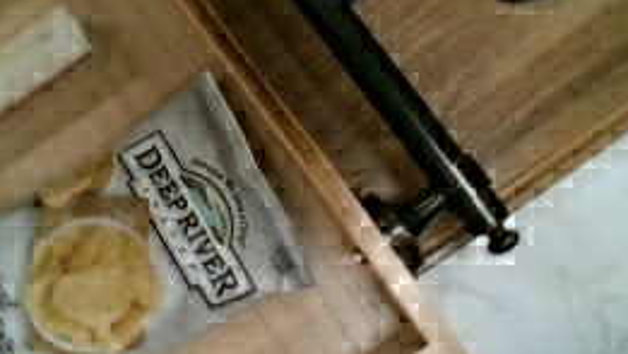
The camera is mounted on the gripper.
The distance between the lens and point <419, 136> is 36.4 centimeters.
The distance between the lens and point <22, 270> is 38.3 centimeters.
The distance between the lens and point <318, 311> is 41.5 centimeters.
The distance between the lens and point <179, 290> is 38.0 centimeters.
The distance between the lens and point <453, 164> is 36.2 centimeters.
The distance between the lens and point <513, 18> is 43.9 centimeters.
In camera coordinates, point <249, 196> has a depth of 39.8 centimeters.
Between point <419, 136> and point <318, 311>, the distance is 11.9 centimeters.
